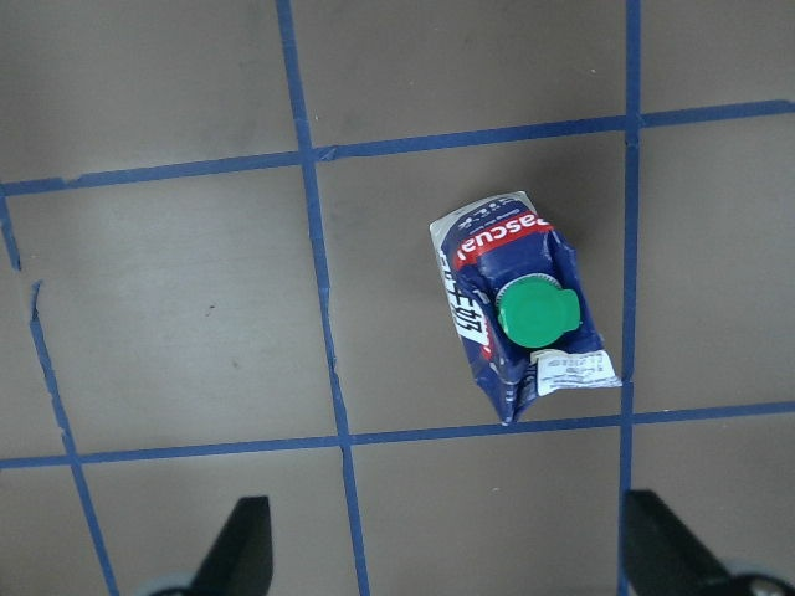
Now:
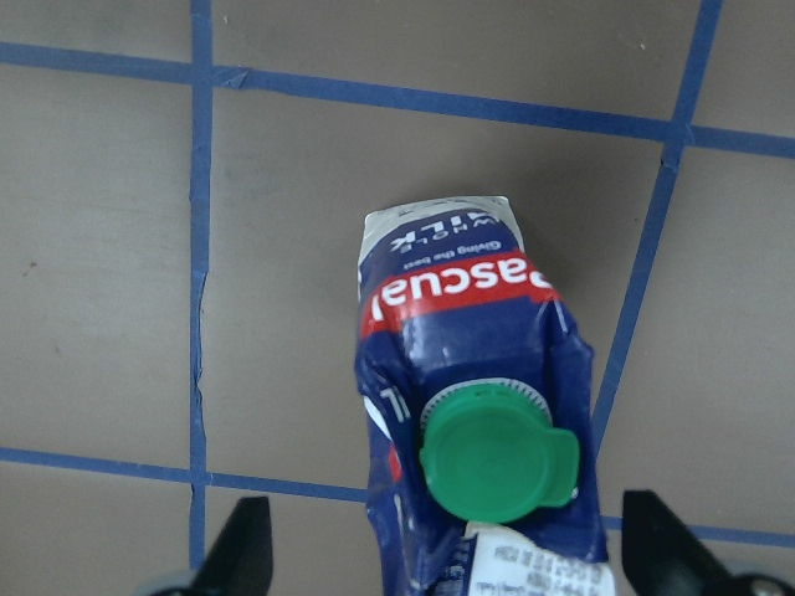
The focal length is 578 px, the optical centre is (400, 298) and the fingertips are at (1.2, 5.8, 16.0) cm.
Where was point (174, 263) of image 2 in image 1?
[306, 286]
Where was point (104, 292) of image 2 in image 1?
[261, 316]
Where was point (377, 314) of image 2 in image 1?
[462, 257]
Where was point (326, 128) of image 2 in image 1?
[393, 173]
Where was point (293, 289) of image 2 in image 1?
[390, 286]
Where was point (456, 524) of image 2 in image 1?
[524, 355]
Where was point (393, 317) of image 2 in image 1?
[470, 257]
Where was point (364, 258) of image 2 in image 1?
[442, 241]
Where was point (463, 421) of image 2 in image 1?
[516, 296]
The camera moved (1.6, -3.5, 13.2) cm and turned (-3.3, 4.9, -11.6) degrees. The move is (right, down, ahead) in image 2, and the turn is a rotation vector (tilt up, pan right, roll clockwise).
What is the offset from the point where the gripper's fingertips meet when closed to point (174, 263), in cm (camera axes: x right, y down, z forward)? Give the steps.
Same point in image 1: (306, 286)
Lens distortion: small
Without the rotation = (306, 286) rotated by (3.3, -4.9, 11.6) degrees = (262, 228)
Shift in x = 262 - 174 = 88 px
Pixels from centre = 262 - 400 = -138 px
Depth = (focal length * move right - pixels from centre * move ahead) / shift = (578 * 1.6 - (-138) * 13.2) / 88 = (924.8 - (-1821.6)) / 88 = 2746.4 / 88 = 31.2 cm
Right of the camera = (x - centre x) * depth / focal length = (174 - 400) * 31.2 / 578 = -12.2 cm
Down from the camera = (y - centre y) * depth / focal length = (263 - 298) * 31.2 / 578 = -1.9 cm
Offset = (right, down, depth) - fingertips = (-12.2, -1.9, 31.2) - (1.2, 5.8, 16.0) = (-13.4, -7.7, 15.2) cm
If I closed now, would that point be between the fingertips? no
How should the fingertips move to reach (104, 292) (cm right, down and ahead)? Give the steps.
Same point in image 1: (261, 316)
Lens distortion: small
Without the rotation = (261, 316) rotated by (3.3, -4.9, 11.6) degrees = (210, 249)
Shift in x = 210 - 104 = 106 px
Pixels from centre = 210 - 400 = -190 px
Depth = (focal length * move right - pixels from centre * move ahead) / shift = (578 * 1.6 - (-190) * 13.2) / 106 = (924.8 - (-2508)) / 106 = 3432.8 / 106 = 32.4 cm
Right of the camera = (x - centre x) * depth / focal length = (104 - 400) * 32.4 / 578 = -16.6 cm
Down from the camera = (y - centre y) * depth / focal length = (292 - 298) * 32.4 / 578 = -0.3 cm
Offset = (right, down, depth) - fingertips = (-16.6, -0.3, 32.4) - (1.2, 5.8, 16.0) = (-17.8, -6.1, 16.4) cm
If I closed now, would that point be between the fingertips? no
